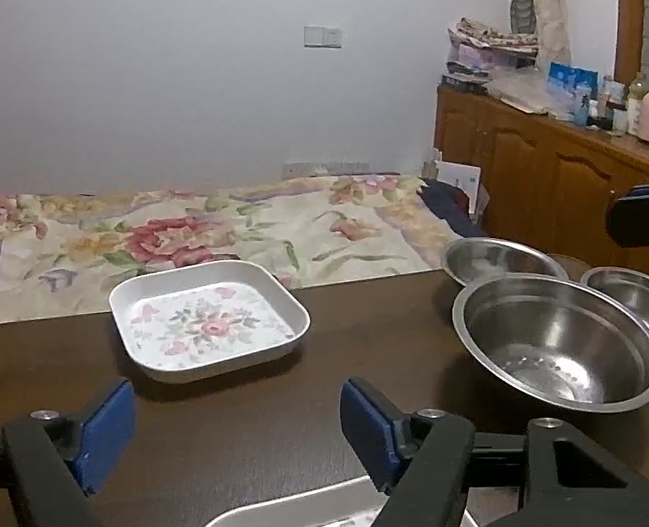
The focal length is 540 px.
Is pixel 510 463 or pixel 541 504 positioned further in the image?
pixel 510 463

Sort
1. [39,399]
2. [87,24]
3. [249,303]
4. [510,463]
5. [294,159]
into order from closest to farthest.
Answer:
[510,463] < [39,399] < [249,303] < [87,24] < [294,159]

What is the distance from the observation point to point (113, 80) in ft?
6.263

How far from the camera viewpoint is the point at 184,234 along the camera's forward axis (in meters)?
1.259

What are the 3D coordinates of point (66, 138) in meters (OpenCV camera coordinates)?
(-1.023, -0.509, 1.930)

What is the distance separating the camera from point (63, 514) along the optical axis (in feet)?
0.201

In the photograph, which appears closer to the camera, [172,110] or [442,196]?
[442,196]

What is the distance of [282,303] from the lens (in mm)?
464

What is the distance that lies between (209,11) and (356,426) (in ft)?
7.019

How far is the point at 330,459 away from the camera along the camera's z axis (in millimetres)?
325

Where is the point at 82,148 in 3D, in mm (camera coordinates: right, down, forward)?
(-968, -471, 1972)

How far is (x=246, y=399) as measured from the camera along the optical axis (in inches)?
14.53

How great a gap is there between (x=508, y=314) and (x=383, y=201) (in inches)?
43.92

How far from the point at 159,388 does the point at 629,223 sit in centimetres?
32.1

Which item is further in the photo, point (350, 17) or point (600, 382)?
point (350, 17)

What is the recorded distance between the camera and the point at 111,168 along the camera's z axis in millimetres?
2050

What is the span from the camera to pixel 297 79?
2.179m

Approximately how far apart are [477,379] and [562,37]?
213.9cm

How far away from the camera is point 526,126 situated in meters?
1.888

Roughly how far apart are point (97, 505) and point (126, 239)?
1.019m

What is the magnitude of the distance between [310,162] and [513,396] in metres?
2.102

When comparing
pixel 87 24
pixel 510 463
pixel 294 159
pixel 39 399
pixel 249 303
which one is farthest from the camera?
pixel 294 159

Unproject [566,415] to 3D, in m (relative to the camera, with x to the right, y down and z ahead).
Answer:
(0.165, 0.099, 0.322)
